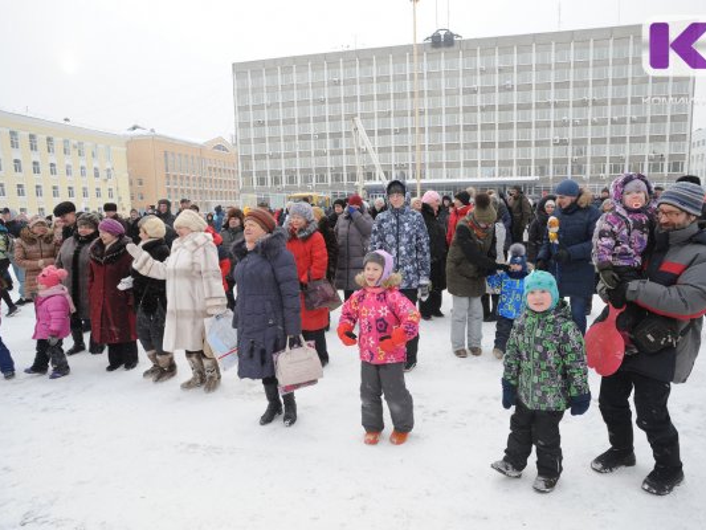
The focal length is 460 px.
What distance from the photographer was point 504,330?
5.25 m

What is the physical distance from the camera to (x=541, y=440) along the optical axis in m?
2.78

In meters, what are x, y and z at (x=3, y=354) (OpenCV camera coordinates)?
(-4.00, 1.02, 5.37)

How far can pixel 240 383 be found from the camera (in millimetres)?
4886

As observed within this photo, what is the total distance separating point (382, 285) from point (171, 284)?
2326 mm

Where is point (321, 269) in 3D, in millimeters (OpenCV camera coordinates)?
(-331, 49, 4800)

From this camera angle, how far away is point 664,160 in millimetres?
58294

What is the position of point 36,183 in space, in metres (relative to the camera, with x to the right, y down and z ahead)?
(-34.36, -8.84, 50.87)

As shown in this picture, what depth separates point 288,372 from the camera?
3611 mm

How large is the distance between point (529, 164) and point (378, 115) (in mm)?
21855

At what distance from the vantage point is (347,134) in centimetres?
6580

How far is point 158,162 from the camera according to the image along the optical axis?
248 feet

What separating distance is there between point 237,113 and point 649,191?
73.1 m

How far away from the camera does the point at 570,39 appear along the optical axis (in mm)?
58413

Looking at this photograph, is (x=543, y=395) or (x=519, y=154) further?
(x=519, y=154)

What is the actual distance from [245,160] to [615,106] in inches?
2041

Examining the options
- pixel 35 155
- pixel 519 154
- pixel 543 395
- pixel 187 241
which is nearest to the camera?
pixel 543 395

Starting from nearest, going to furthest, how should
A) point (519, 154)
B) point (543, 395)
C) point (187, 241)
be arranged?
1. point (543, 395)
2. point (187, 241)
3. point (519, 154)

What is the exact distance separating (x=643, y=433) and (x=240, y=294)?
3319 mm

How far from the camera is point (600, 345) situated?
8.96 ft

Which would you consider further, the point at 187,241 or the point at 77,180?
the point at 77,180

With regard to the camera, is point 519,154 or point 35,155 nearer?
point 35,155

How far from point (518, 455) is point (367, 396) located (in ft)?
3.79
